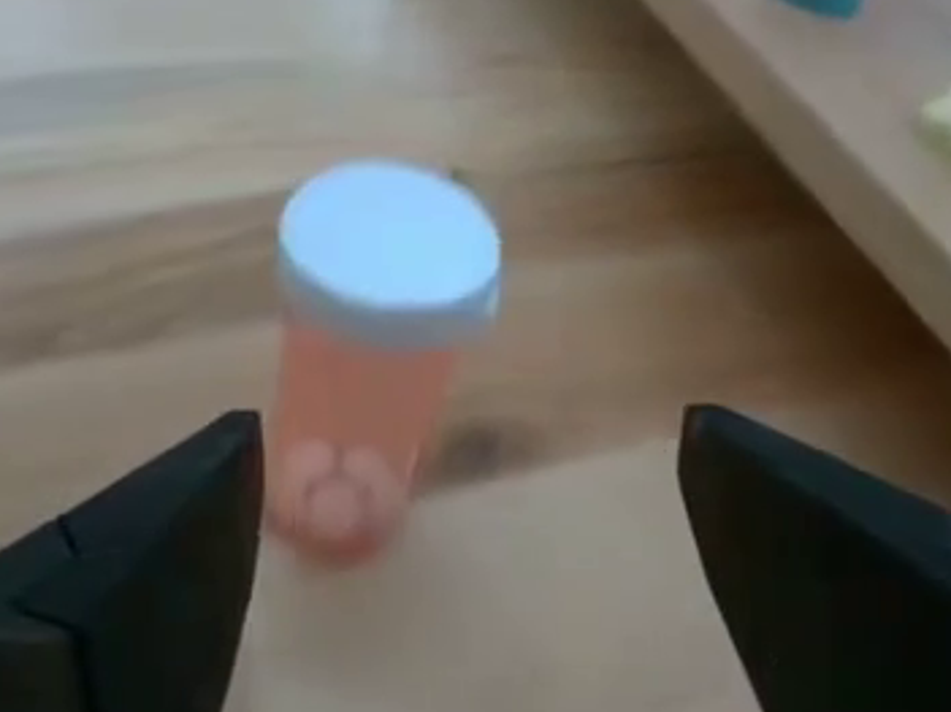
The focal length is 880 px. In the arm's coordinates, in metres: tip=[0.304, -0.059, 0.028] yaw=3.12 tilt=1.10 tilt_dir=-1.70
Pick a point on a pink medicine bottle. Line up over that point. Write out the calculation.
Pink medicine bottle: at (391, 245)
Going straight down, the gripper lands at: (400, 590)
Offset right in the picture ≈ -0.014 m
Offset up in the picture ≈ 0.014 m
Picture right, in the arm's axes = (cos(yaw), sin(yaw)) = (cos(3.12), sin(3.12)) = (-1.000, 0.022)
Picture up, in the arm's axes = (-sin(yaw), cos(yaw)) = (-0.022, -1.000)
Move = offset right · picture right + offset up · picture up = -0.014 · (-1.000, 0.022) + 0.014 · (-0.022, -1.000) = (0.014, -0.014) m
New position = tip + move = (0.304, -0.059) + (0.014, -0.014) = (0.318, -0.073) m
Length of the move = √(0.014² + (-0.014)²) = 0.01980 m
Lined up before the move (within 0.02 m)? 0.01980 < 0.02, so yes
